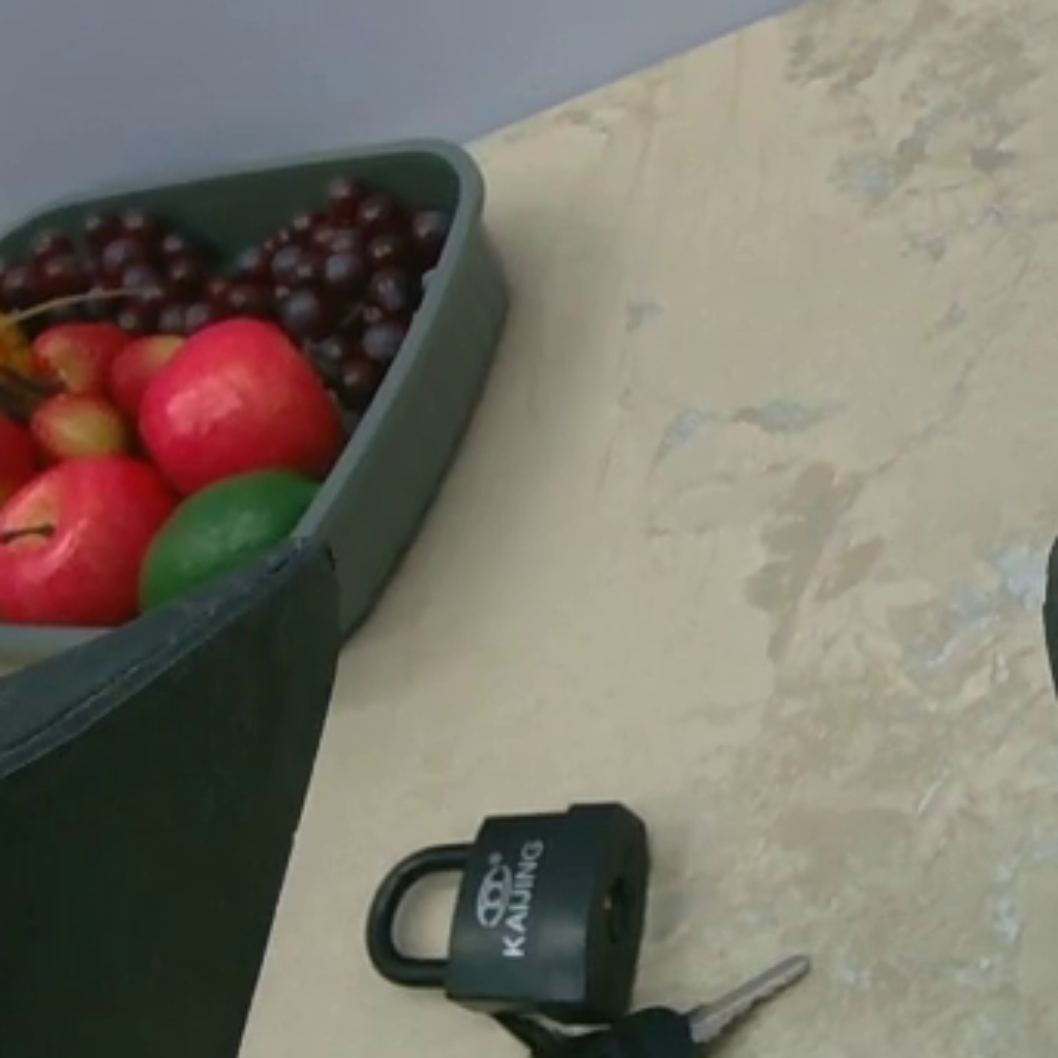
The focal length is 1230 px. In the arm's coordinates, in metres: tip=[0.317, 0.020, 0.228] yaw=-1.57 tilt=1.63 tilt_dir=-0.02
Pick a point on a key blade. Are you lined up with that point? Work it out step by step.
Key blade: pixel (792, 969)
Spot straight below the gripper: (1045, 1052)
Gap right in the picture ≈ -0.061 m
Gap up in the picture ≈ 0.027 m
Picture right, in the arm's axes = (cos(yaw), sin(yaw)) = (cos(-1.57), sin(-1.57)) = (0.001, -1.000)
Picture up, in the arm's axes = (-sin(yaw), cos(yaw)) = (1.000, 0.001)
Move = gap right × picture right + gap up × picture up = -0.061 × (0.001, -1.000) + 0.027 × (1.000, 0.001) = (0.027, 0.061) m
New position = tip + move = (0.317, 0.020) + (0.027, 0.061) = (0.344, 0.081) m
Length of the move = √(0.027² + 0.061²) = 0.067 m
Lined up (within 0.02 m)? 0.067 ≥ 0.02, so no
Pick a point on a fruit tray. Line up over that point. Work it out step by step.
Fruit tray: pixel (373, 504)
Spot straight below the gripper: (1045, 1052)
Gap right in the picture ≈ -0.195 m
Gap up in the picture ≈ 0.190 m
Picture right, in the arm's axes = (cos(yaw), sin(yaw)) = (cos(-1.57), sin(-1.57)) = (0.001, -1.000)
Picture up, in the arm's axes = (-sin(yaw), cos(yaw)) = (1.000, 0.001)
Move = gap right × picture right + gap up × picture up = -0.195 × (0.001, -1.000) + 0.190 × (1.000, 0.001) = (0.190, 0.195) m
New position = tip + move = (0.317, 0.020) + (0.190, 0.195) = (0.507, 0.215) m
Length of the move = √(0.190² + 0.195²) = 0.272 m
Already lined up (within 0.02 m)? 0.272 ≥ 0.02, so no
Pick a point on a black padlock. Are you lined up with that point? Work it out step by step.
Black padlock: pixel (544, 938)
Spot straight below the gripper: (1045, 1052)
Gap right in the picture ≈ -0.122 m
Gap up in the picture ≈ 0.034 m
Picture right, in the arm's axes = (cos(yaw), sin(yaw)) = (cos(-1.57), sin(-1.57)) = (0.001, -1.000)
Picture up, in the arm's axes = (-sin(yaw), cos(yaw)) = (1.000, 0.001)
Move = gap right × picture right + gap up × picture up = -0.122 × (0.001, -1.000) + 0.034 × (1.000, 0.001) = (0.034, 0.122) m
New position = tip + move = (0.317, 0.020) + (0.034, 0.122) = (0.351, 0.142) m
Length of the move = √(0.034² + 0.122²) = 0.127 m
Lined up (within 0.02 m)? 0.127 ≥ 0.02, so no
